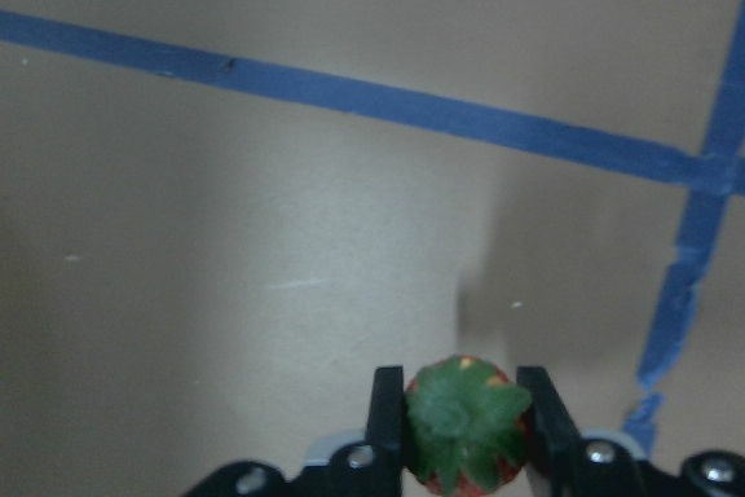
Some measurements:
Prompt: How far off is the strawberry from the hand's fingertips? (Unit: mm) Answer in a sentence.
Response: The fingertips are 33 millimeters from the strawberry.

